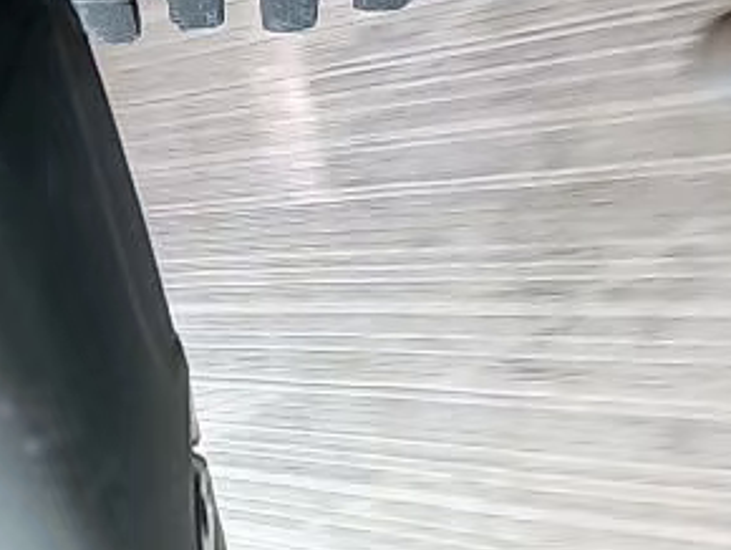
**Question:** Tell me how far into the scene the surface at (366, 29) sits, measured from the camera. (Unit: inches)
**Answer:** 27.9 in.

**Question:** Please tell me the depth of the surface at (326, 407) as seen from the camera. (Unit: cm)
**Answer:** 89.3 cm.

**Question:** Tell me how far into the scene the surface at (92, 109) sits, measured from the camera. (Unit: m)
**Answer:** 0.071 m.

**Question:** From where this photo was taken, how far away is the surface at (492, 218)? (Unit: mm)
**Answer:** 740 mm.

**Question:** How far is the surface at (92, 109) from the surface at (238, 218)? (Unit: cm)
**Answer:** 78.1 cm.

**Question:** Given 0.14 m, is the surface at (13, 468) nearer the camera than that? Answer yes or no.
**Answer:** Yes.

